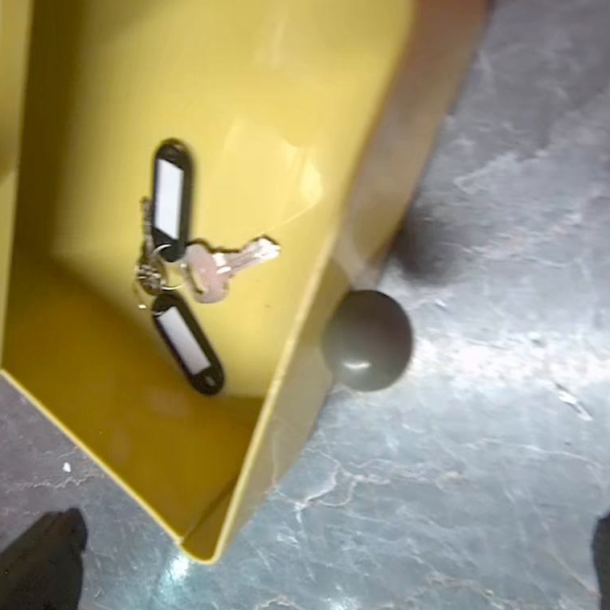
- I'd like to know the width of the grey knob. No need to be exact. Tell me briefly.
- The grey knob has a width of 1 inch.
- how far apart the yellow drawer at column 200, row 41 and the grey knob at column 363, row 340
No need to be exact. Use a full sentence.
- From the yellow drawer to the grey knob it is 5 inches.
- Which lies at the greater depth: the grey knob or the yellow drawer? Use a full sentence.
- Seen from the camera, of the grey knob and the yellow drawer the further one is the yellow drawer.
